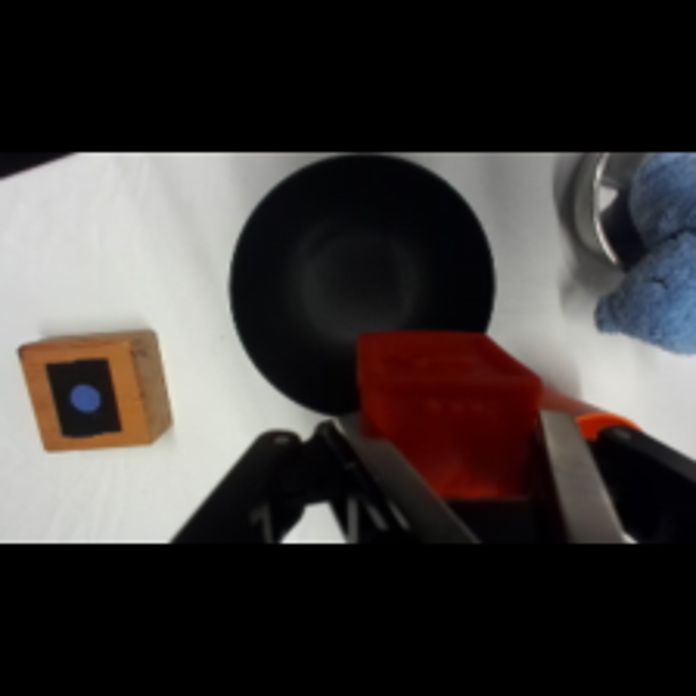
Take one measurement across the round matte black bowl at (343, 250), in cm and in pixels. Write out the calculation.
True span ≈ 17.2 cm
Edges: (242, 344), (464, 205)
Span in the image = √((464 − 242)² + (344 − 205)²) = 262 px
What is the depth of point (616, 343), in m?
0.32
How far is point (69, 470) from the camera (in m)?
0.34
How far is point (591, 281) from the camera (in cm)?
30.8
